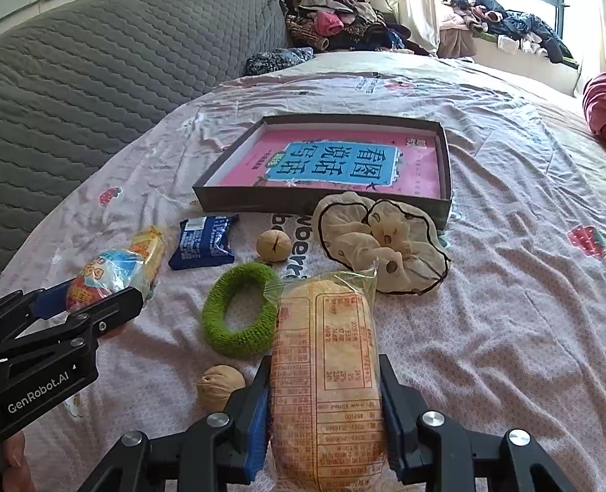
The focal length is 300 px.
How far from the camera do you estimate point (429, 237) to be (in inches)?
8.80

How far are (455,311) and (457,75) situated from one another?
1.080 meters

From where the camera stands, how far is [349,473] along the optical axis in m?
0.067

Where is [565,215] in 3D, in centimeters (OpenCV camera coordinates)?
(33.1, -5.5, 26.4)

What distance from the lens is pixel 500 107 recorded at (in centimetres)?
53.0

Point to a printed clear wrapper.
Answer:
(327, 384)

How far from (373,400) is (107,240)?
0.407 metres

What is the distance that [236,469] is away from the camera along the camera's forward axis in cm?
5.7

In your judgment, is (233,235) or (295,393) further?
(233,235)

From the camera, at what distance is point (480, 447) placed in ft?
0.180

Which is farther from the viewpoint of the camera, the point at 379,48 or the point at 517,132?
the point at 379,48

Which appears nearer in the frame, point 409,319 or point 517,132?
point 409,319

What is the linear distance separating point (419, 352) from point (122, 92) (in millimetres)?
956

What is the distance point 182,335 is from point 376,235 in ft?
0.593

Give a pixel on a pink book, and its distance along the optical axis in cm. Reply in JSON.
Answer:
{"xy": [330, 164], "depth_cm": 39.1}

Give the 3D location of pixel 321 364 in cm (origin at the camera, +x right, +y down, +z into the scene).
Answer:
(0.6, 4.0, 9.4)

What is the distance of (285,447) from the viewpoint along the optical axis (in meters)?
0.076

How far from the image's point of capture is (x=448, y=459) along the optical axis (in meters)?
0.049

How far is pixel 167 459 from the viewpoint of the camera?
0.188 feet
